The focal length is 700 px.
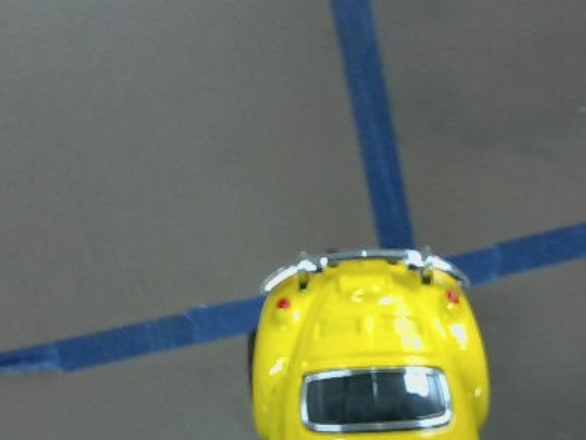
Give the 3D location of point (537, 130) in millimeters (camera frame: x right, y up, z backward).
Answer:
(67, 24, -189)

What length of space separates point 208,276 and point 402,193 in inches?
2.34

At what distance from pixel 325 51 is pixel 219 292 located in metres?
0.073

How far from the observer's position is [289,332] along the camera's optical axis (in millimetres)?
134

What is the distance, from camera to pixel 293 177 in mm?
193

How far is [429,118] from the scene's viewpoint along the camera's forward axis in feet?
0.622

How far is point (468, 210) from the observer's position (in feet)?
0.634

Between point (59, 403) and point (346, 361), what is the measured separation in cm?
11.6

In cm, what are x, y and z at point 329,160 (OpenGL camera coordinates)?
(1.0, 1.6, -19.2)

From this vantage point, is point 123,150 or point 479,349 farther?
point 123,150

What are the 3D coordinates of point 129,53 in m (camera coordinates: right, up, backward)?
(-0.043, 0.044, -0.189)

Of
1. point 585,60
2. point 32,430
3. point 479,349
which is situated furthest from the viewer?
point 32,430

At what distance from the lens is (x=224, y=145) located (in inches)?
7.56

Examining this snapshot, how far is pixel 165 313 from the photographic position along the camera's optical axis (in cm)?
20.0

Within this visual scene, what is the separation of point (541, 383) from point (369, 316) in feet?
0.317

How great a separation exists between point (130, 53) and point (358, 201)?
2.85 inches

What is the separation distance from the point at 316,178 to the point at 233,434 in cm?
8.1

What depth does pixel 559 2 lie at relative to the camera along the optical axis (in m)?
0.183

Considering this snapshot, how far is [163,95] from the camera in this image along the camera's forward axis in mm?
190

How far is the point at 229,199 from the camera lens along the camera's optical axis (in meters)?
0.195

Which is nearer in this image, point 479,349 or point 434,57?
point 479,349

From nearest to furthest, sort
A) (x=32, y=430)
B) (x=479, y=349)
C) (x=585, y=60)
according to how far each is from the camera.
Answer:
(x=479, y=349) < (x=585, y=60) < (x=32, y=430)
